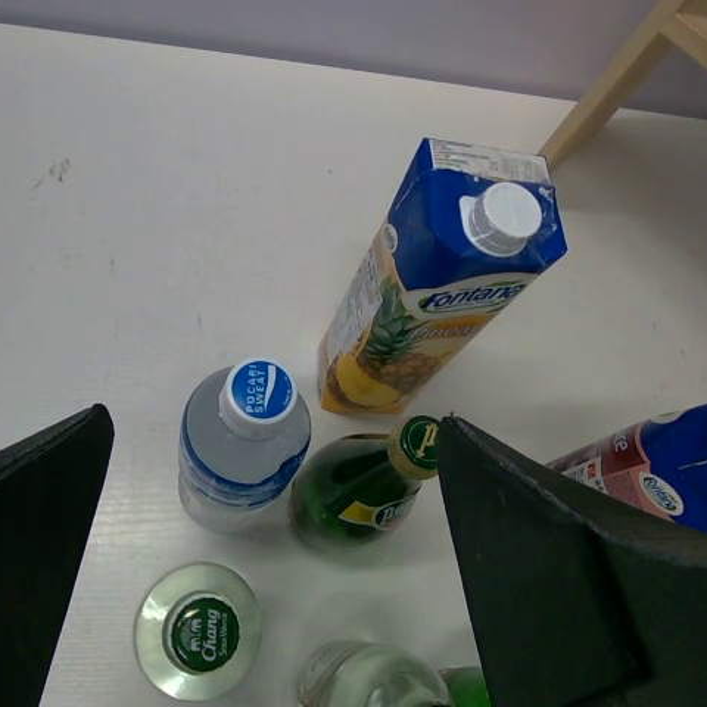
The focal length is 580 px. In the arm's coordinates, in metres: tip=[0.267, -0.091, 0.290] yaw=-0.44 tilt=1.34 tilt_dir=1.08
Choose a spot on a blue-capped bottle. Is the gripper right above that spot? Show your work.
Blue-capped bottle: at (246, 419)
Where the gripper would land: (199, 558)
Gap right in the image ≈ 0.002 m
Gap up in the image ≈ 0.028 m
Image right, in the arm's axes = (cos(yaw), sin(yaw)) = (cos(-0.44), sin(-0.44)) = (0.905, -0.426)
Image up, in the arm's axes = (-sin(yaw), cos(yaw)) = (0.426, 0.905)
Move = gap right · image right + gap up · image up = 0.002 · (0.905, -0.426) + 0.028 · (0.426, 0.905) = (0.014, 0.024) m
New position = tip + move = (0.267, -0.091) + (0.014, 0.024) = (0.281, -0.067) m
Distance to move = √(0.014² + 0.024²) = 0.028 m
Lined up (within 0.02 m)? 0.028 ≥ 0.02, so no
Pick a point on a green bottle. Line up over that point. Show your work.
Green bottle: at (354, 492)
Where the gripper would land: (199, 558)
Gap right in the image ≈ 0.073 m
Gap up in the image ≈ 0.022 m
Image right, in the arm's axes = (cos(yaw), sin(yaw)) = (cos(-0.44), sin(-0.44)) = (0.905, -0.426)
Image up, in the arm's axes = (-sin(yaw), cos(yaw)) = (0.426, 0.905)
Move = gap right · image right + gap up · image up = 0.073 · (0.905, -0.426) + 0.022 · (0.426, 0.905) = (0.075, -0.011) m
New position = tip + move = (0.267, -0.091) + (0.075, -0.011) = (0.342, -0.102) m
Distance to move = √(0.075² + (-0.011)²) = 0.076 m
Lined up before the move (within 0.02 m)? 0.076 ≥ 0.02, so no
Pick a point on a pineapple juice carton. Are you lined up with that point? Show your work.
Pineapple juice carton: at (469, 234)
Where the gripper would land: (199, 558)
Gap right in the image ≈ 0.096 m
Gap up in the image ≈ 0.115 m
Image right, in the arm's axes = (cos(yaw), sin(yaw)) = (cos(-0.44), sin(-0.44)) = (0.905, -0.426)
Image up, in the arm's axes = (-sin(yaw), cos(yaw)) = (0.426, 0.905)
Move = gap right · image right + gap up · image up = 0.096 · (0.905, -0.426) + 0.115 · (0.426, 0.905) = (0.136, 0.063) m
New position = tip + move = (0.267, -0.091) + (0.136, 0.063) = (0.403, -0.028) m
Distance to move = √(0.136² + 0.063²) = 0.150 m
Lined up (within 0.02 m)? 0.150 ≥ 0.02, so no
